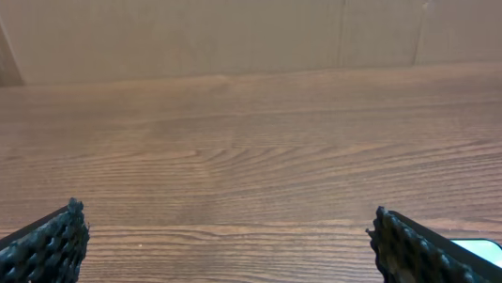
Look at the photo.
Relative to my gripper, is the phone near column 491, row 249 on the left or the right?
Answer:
right
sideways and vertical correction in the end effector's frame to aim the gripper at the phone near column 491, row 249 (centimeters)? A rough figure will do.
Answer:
17 cm to the right, 9 cm down
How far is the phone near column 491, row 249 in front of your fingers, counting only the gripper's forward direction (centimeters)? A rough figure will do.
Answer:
7 cm
